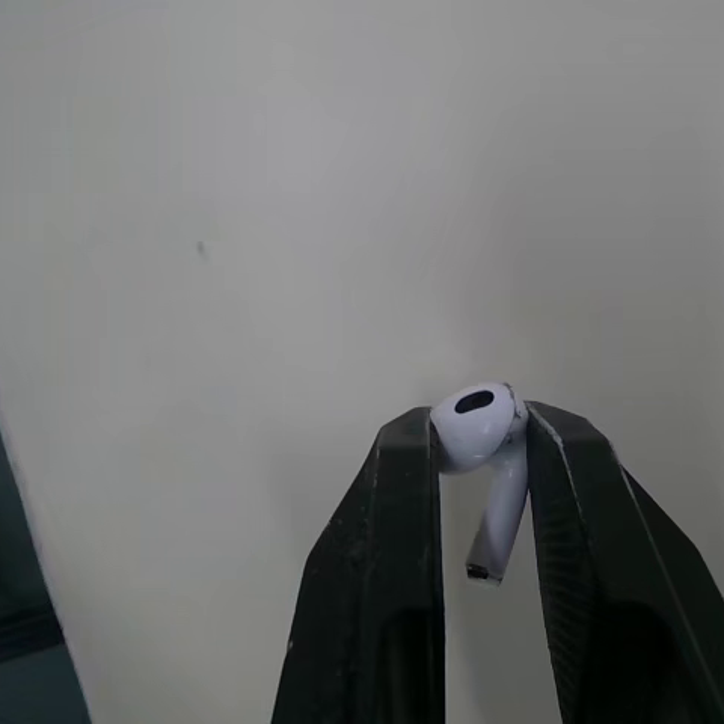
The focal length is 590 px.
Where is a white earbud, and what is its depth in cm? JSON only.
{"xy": [481, 421], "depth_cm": 9.0}
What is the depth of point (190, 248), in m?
0.126
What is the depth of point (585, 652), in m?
0.064
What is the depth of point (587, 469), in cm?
7.3
